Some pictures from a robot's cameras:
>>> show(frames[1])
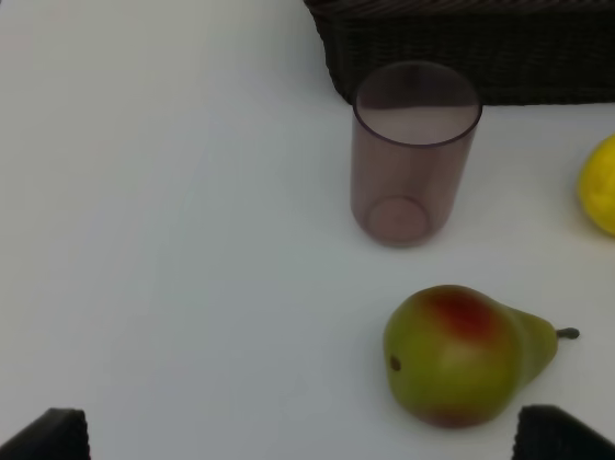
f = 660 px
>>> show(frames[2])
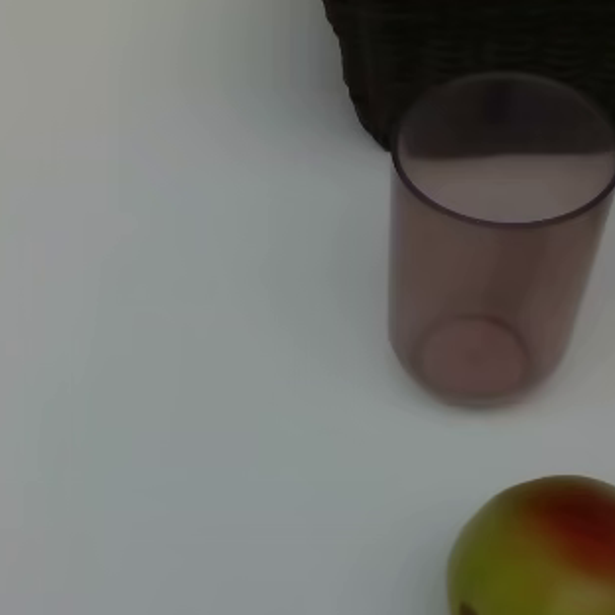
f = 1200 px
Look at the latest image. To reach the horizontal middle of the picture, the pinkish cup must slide left.
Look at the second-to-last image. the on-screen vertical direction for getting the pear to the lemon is up
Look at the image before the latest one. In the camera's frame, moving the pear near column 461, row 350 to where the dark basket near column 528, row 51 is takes 2.6 inches to the right, 6.1 inches up and 4.2 inches forward.
